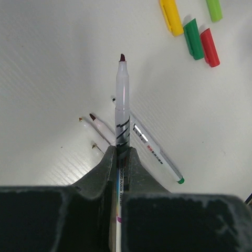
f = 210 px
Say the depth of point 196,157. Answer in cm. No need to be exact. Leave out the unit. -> 25
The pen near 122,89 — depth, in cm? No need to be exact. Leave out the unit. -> 12
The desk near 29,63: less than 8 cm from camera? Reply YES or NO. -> NO
